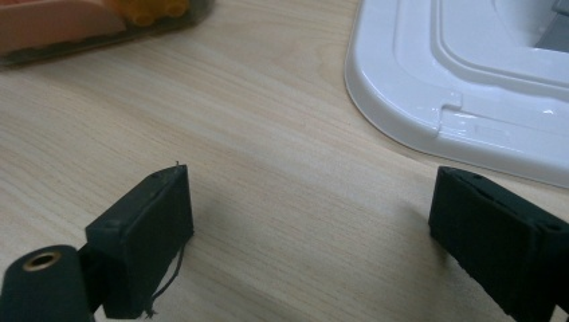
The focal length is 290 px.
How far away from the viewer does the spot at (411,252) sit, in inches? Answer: 3.8 in
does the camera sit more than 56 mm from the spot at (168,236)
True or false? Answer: true
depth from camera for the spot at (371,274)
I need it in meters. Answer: 0.093 m
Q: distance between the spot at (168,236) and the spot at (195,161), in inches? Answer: 1.8 in
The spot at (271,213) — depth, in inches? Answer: 4.1 in
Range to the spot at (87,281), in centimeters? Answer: 5.4 cm
